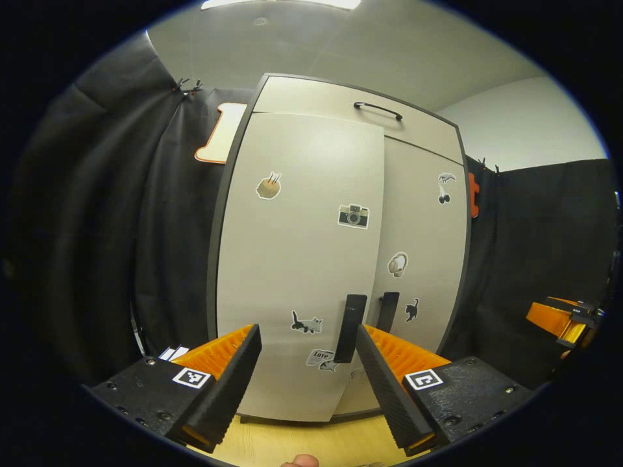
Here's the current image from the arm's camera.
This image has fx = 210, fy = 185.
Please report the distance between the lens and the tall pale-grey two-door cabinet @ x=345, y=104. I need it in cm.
34.1 centimeters
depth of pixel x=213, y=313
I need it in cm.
25.7 centimeters
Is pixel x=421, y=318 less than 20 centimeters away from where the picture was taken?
No
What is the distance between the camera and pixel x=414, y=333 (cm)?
32.4 centimeters
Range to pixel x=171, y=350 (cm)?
38.8 centimeters
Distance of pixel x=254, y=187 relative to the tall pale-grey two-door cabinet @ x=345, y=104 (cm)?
27.7 centimeters
